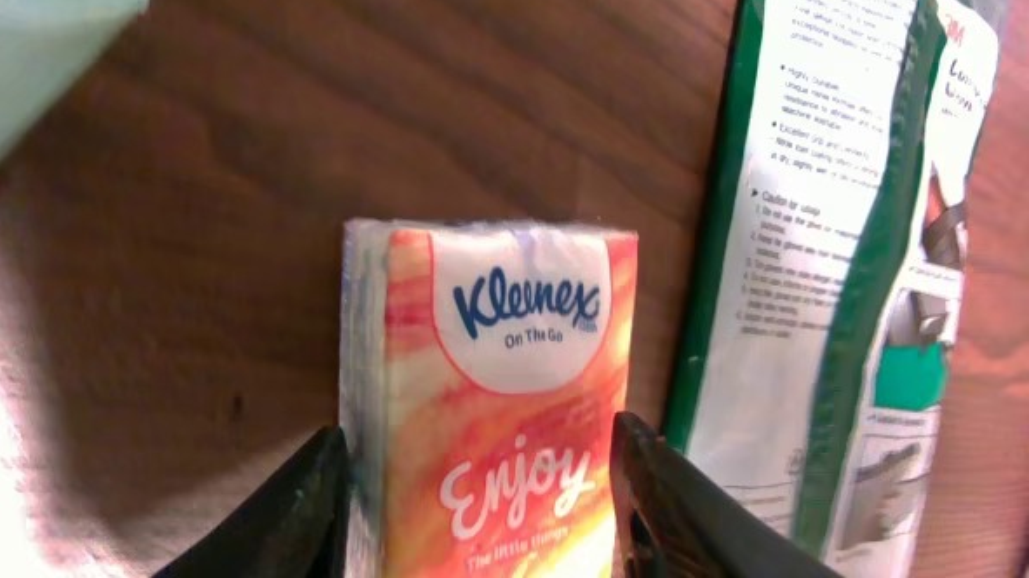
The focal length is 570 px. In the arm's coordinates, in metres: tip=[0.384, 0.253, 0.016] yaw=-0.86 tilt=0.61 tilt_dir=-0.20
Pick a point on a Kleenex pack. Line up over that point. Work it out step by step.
Kleenex pack: pixel (498, 335)
Spot straight below the gripper: (465, 469)
Gap right in the image ≈ 0.001 m
Gap up in the image ≈ 0.024 m
Image right, in the arm's axes = (cos(yaw), sin(yaw)) = (cos(-0.86), sin(-0.86)) = (0.652, -0.758)
Image up, in the arm's axes = (-sin(yaw), cos(yaw)) = (0.758, 0.652)
Move = gap right · image right + gap up · image up = 0.001 · (0.652, -0.758) + 0.024 · (0.758, 0.652) = (0.019, 0.015) m
Goal = tip + move = (0.384, 0.253) + (0.019, 0.015) = (0.403, 0.268) m
Length of the move = √(0.019² + 0.015²) = 0.024 m
Lined up to begin with (within 0.02 m)? 0.024 ≥ 0.02, so no
